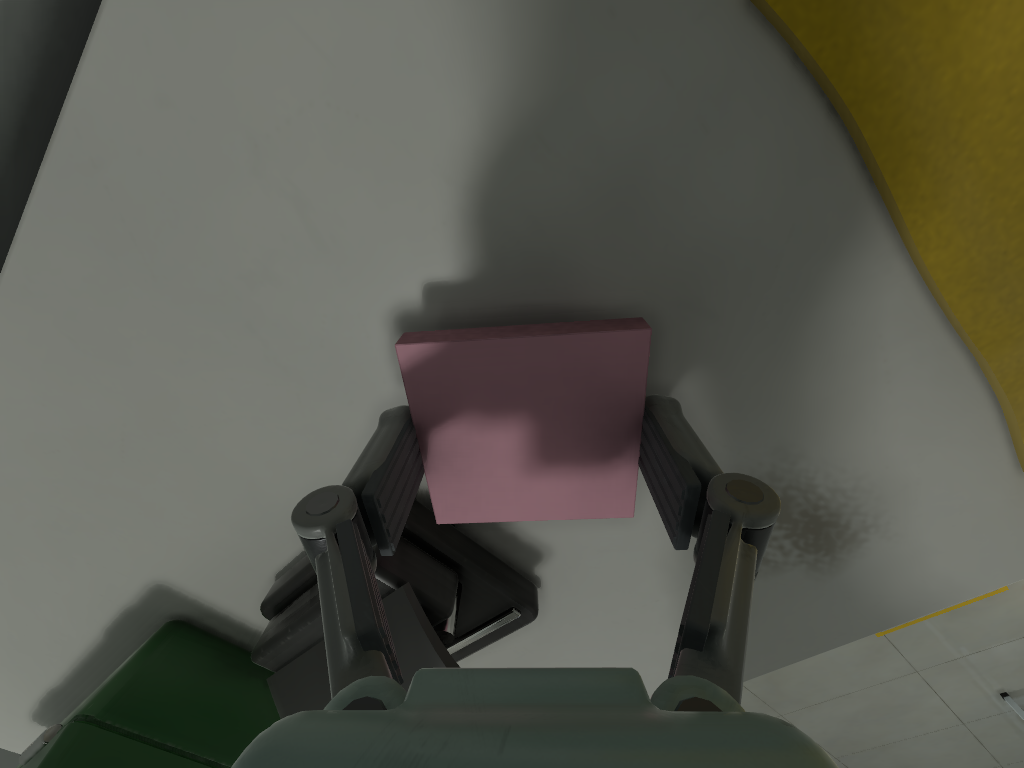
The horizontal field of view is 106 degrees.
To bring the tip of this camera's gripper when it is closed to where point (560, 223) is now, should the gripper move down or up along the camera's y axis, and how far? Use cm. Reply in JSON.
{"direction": "up", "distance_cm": 7.2}

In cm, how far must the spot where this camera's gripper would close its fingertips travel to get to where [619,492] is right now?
3.9

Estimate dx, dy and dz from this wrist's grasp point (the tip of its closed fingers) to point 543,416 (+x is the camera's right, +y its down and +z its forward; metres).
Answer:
(0.005, -0.009, -0.008)

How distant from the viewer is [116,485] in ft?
0.61

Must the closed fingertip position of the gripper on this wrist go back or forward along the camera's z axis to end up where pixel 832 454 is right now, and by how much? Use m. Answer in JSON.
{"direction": "forward", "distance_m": 0.030}

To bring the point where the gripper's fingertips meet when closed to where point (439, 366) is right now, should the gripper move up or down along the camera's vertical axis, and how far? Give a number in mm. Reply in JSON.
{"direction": "up", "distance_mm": 25}

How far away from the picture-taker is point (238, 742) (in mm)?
217

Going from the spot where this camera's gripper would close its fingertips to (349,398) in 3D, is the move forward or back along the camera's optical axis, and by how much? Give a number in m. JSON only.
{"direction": "forward", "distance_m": 0.025}

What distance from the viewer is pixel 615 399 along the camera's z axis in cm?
12.3

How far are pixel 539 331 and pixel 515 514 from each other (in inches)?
2.88

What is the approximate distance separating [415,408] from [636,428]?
0.07m

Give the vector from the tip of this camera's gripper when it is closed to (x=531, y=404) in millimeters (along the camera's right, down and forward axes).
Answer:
(1, -13, -10)

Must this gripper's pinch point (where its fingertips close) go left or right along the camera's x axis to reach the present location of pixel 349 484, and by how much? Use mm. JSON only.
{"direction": "left", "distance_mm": 49}

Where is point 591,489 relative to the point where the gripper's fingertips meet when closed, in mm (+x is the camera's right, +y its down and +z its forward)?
(23, 18, 7)

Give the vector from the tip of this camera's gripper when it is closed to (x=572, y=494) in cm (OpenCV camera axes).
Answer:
(1.7, 2.1, 0.8)

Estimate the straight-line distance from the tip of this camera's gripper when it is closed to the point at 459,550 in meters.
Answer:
0.08

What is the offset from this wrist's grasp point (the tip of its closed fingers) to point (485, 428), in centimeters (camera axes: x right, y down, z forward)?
(-1.4, -0.5, -0.5)

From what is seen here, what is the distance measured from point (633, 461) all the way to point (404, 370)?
8.3 centimetres

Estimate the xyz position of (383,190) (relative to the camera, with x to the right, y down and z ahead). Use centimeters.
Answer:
(-4.1, -6.1, 12.3)

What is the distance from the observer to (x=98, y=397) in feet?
0.54
